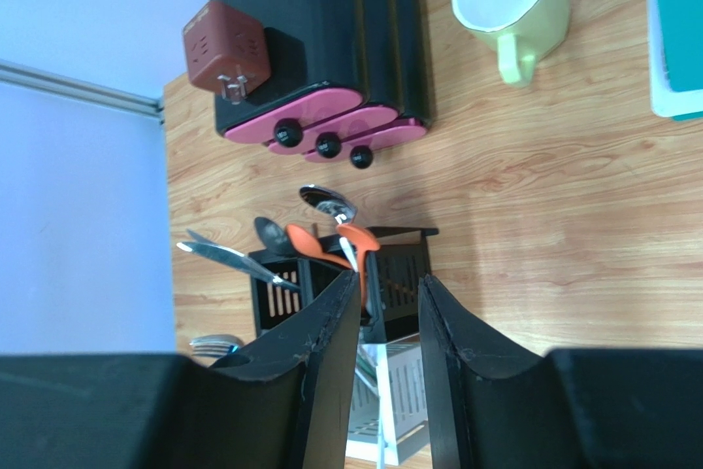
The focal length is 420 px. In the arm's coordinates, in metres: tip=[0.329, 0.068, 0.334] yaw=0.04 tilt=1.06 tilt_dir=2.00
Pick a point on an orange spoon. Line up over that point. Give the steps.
Orange spoon: at (304, 241)
Spot straight below the gripper: (573, 265)
Offset right in the image ~ -0.198 m
Offset up in the image ~ 0.025 m
Image right, in the arm's axes = (cos(yaw), sin(yaw)) = (cos(0.04), sin(0.04)) = (0.999, 0.040)
Image up, in the arm's axes = (-sin(yaw), cos(yaw)) = (-0.040, 0.999)
Move = offset right * image right + offset up * image up = -0.198 * (0.999, 0.040) + 0.025 * (-0.040, 0.999) = (-0.199, 0.017) m
New position = tip + move = (0.329, 0.068) + (-0.199, 0.017) = (0.130, 0.085) m
Length of the move = sqrt((-0.199)**2 + 0.017**2) = 0.200 m
Lined up already (within 0.02 m)? 0.200 >= 0.02, so no
